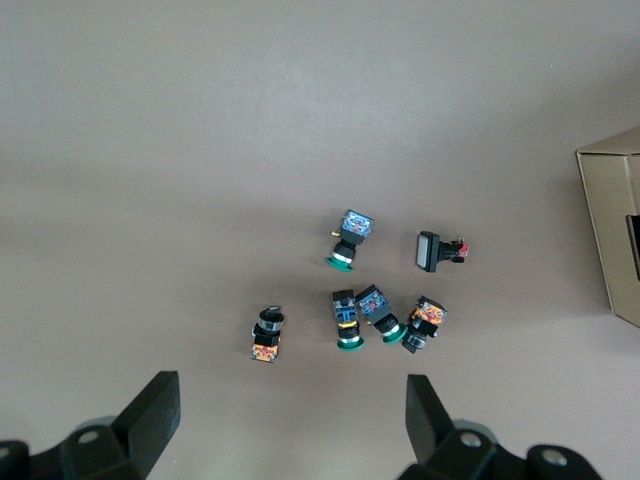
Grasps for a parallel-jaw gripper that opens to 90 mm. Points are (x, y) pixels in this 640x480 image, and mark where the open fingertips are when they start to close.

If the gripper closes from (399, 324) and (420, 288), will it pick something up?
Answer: No

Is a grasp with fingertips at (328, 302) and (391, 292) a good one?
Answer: Yes

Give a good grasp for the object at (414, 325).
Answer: [[372, 342], [396, 292]]

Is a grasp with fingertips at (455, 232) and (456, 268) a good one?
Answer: Yes

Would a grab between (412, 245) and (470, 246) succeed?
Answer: Yes

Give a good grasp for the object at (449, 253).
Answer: [[411, 244], [470, 251]]

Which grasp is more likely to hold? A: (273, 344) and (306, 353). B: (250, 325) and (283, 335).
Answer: B

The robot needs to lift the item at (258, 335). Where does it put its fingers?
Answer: [[247, 328], [286, 336]]

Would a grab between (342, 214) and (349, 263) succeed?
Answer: No

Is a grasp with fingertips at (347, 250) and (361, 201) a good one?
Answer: No

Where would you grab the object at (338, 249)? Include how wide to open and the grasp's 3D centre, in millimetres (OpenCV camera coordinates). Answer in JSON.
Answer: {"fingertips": [[320, 251], [380, 225]], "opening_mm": 89, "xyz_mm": [37, -4, 528]}

